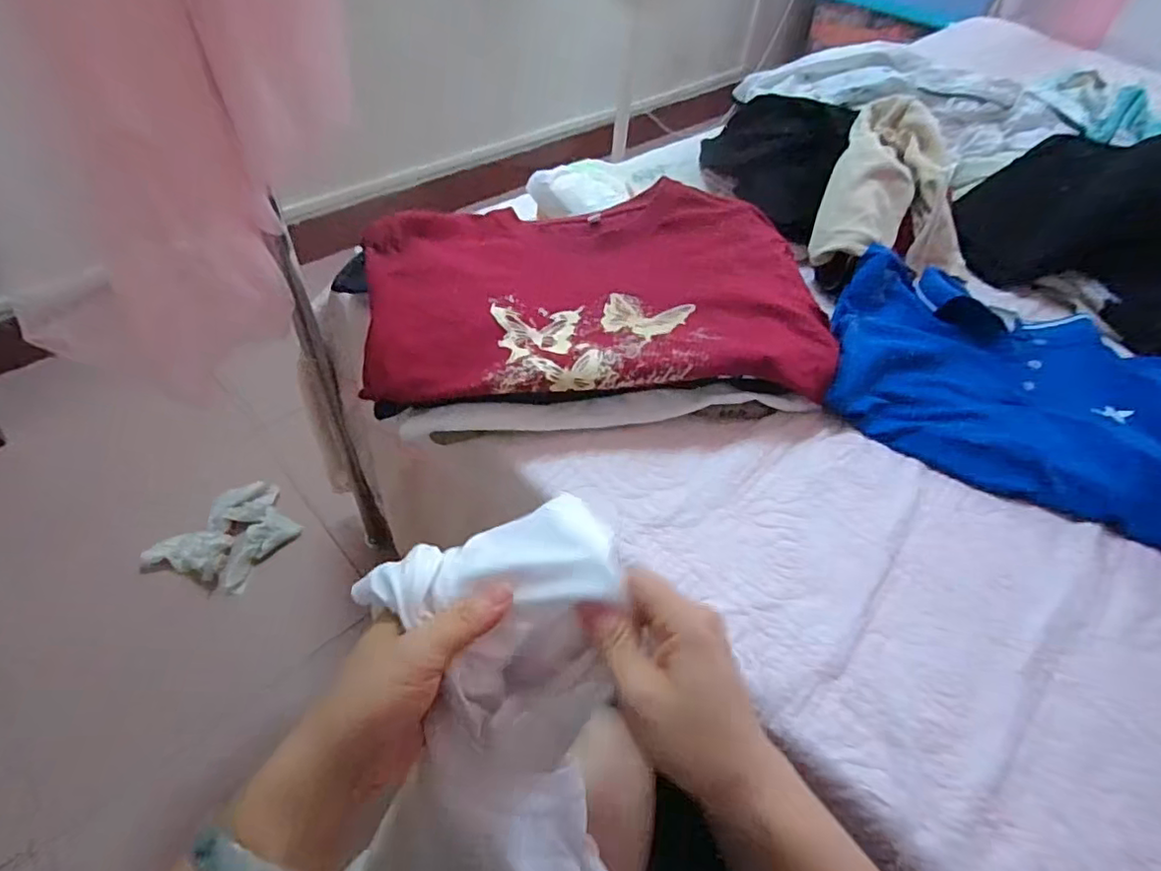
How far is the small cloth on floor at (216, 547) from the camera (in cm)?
102.5
